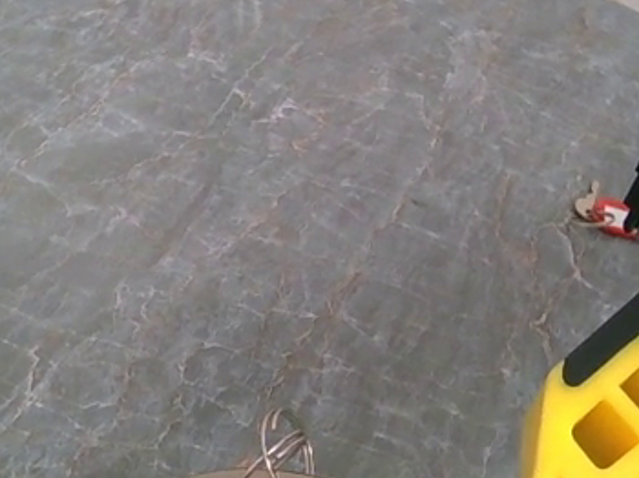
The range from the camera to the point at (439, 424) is 296 mm.
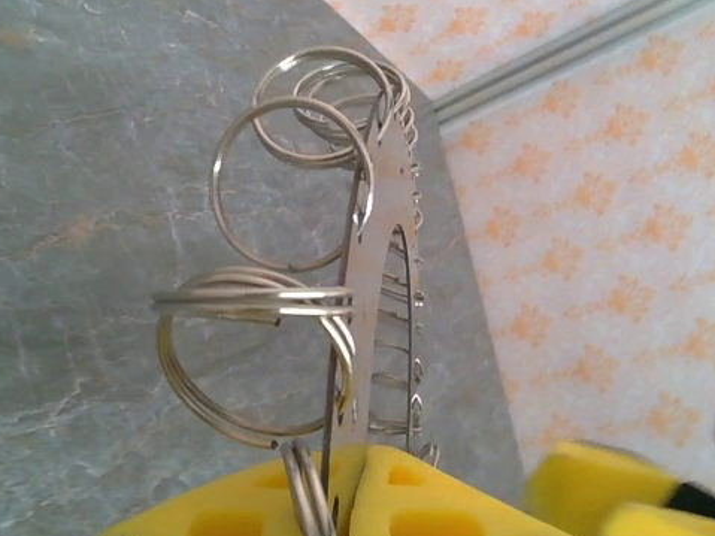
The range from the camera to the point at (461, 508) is 72 mm.
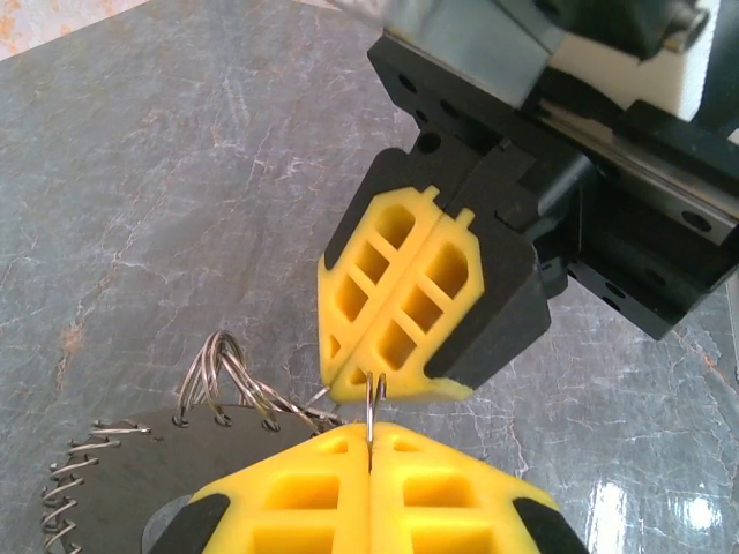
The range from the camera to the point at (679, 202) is 90 mm.
